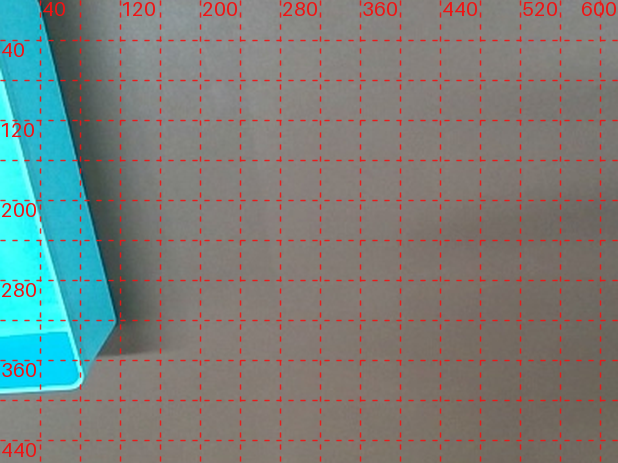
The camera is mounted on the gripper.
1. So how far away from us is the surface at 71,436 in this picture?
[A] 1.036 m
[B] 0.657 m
[B]
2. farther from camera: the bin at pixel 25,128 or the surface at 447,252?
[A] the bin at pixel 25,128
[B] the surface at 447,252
[B]
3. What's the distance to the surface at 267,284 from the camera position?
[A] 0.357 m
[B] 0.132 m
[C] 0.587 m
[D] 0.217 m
[C]
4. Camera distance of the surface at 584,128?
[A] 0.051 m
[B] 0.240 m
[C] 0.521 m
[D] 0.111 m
[C]
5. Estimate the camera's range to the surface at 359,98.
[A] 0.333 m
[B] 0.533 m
[B]
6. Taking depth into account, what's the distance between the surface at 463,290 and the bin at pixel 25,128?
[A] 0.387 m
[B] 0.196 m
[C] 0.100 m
[A]
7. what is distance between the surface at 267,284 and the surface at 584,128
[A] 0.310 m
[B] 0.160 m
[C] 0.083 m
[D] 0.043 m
[A]
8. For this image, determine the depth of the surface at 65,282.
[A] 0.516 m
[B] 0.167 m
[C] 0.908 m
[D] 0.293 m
[A]
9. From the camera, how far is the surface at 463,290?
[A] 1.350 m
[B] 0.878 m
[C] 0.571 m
[C]
